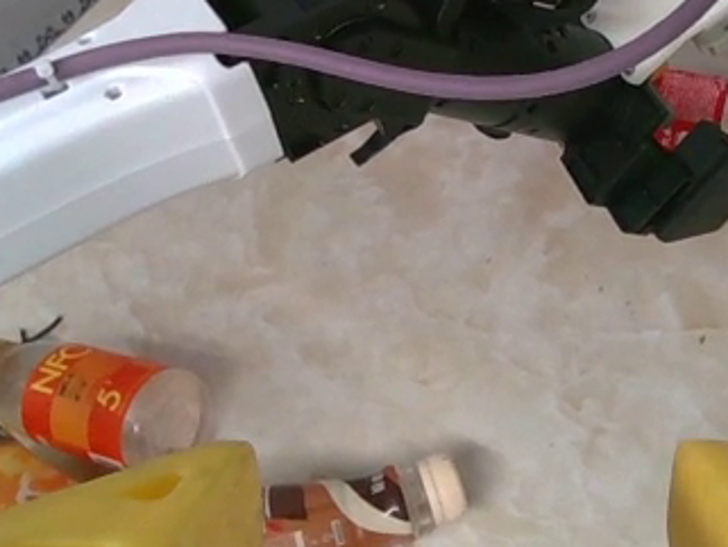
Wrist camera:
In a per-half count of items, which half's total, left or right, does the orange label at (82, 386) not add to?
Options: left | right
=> right
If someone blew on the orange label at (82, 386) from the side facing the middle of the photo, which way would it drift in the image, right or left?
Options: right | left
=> left
